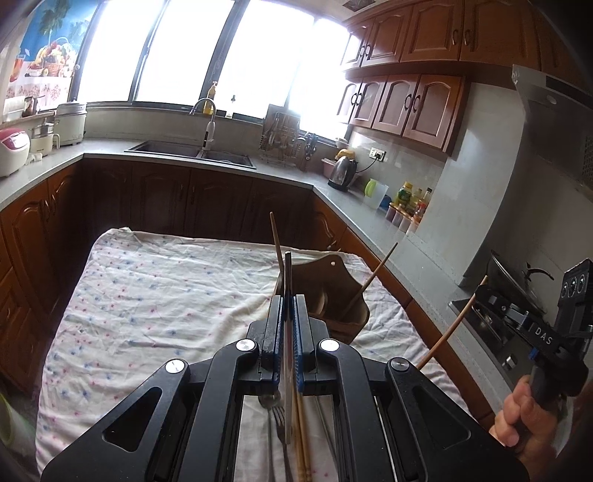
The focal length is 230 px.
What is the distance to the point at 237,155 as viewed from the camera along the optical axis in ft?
4.941

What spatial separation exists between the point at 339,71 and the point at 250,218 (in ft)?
4.536

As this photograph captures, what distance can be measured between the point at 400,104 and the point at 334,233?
85.7 cm

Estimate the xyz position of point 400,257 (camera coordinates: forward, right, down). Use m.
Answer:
(0.770, 0.425, 0.051)

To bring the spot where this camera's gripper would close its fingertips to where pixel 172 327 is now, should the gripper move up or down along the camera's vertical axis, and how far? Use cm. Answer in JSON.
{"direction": "down", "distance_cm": 10.9}

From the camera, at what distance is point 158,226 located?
4.015 feet

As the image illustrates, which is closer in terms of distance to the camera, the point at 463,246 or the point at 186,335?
the point at 186,335

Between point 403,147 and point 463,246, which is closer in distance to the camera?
point 463,246

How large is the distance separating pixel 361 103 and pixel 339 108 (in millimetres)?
299

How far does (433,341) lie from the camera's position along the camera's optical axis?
497 millimetres

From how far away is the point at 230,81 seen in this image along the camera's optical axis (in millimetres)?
1468

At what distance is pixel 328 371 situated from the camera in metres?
0.071

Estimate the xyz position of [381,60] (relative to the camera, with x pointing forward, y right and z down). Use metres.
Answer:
(0.952, 0.582, -1.101)

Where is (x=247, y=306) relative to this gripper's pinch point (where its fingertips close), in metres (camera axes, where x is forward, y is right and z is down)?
(0.310, -0.074, 0.091)

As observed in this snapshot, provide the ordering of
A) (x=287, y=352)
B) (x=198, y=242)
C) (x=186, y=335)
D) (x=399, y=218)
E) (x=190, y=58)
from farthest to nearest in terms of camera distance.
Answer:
(x=190, y=58) → (x=399, y=218) → (x=198, y=242) → (x=186, y=335) → (x=287, y=352)

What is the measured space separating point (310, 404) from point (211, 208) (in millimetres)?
1173

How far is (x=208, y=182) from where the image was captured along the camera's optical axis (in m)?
1.178

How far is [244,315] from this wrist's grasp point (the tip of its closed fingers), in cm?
31.7

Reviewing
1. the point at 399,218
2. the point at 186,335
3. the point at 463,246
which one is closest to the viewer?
the point at 186,335

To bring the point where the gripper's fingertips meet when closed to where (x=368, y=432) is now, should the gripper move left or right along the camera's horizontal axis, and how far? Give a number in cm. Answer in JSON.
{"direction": "right", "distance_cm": 2.1}

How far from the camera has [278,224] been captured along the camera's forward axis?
1.422m

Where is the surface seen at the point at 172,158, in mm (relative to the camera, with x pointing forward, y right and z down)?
(1062, -606, -457)

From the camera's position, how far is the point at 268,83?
1.560 metres

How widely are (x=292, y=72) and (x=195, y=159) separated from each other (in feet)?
3.948

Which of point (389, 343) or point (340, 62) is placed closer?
point (389, 343)

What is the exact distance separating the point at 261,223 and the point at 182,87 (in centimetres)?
133.2

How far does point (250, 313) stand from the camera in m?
0.430
